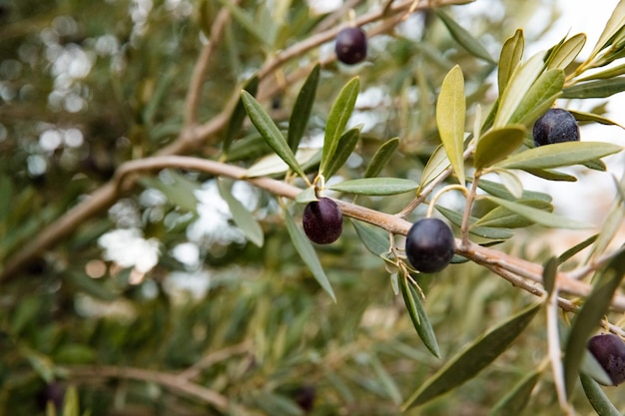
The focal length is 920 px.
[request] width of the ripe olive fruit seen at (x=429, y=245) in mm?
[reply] Side to side, the width of the ripe olive fruit seen at (x=429, y=245) is about 15 mm.
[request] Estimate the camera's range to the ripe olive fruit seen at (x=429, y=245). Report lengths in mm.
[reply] From where the picture was taken, the ripe olive fruit seen at (x=429, y=245) is about 282 mm away.
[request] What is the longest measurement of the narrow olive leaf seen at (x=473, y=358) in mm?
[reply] The object referred to as the narrow olive leaf seen at (x=473, y=358) is roughly 52 mm long.
